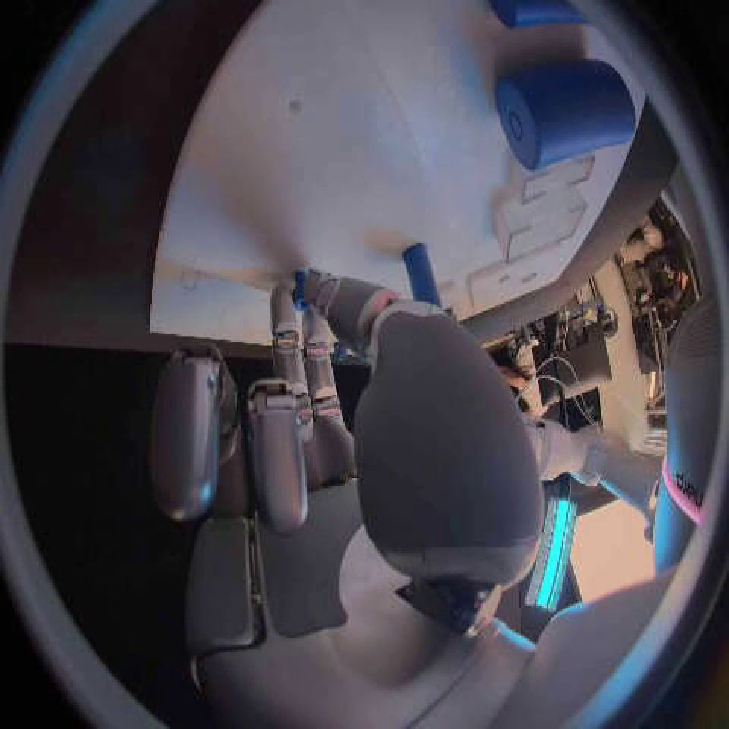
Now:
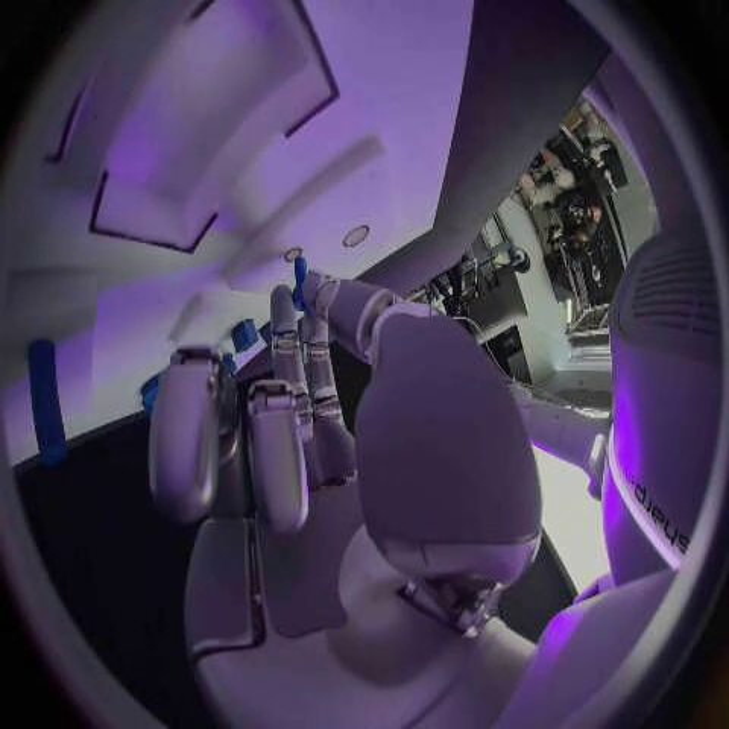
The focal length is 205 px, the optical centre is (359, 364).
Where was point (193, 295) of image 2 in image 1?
[455, 278]
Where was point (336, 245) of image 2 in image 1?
[518, 280]
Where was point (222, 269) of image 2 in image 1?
[477, 272]
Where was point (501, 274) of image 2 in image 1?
[590, 331]
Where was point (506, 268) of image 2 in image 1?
[595, 326]
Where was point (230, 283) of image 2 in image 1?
[471, 281]
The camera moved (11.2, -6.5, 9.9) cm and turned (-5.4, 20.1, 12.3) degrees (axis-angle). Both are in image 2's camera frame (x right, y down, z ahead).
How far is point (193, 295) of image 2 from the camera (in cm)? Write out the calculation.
Same point in image 1: (455, 278)
Lens distortion: too large to triangulate
Depth ≈ 9.8 cm
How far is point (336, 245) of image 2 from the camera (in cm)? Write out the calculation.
Same point in image 1: (518, 280)
Lens distortion: too large to triangulate
Depth ≈ 14.4 cm
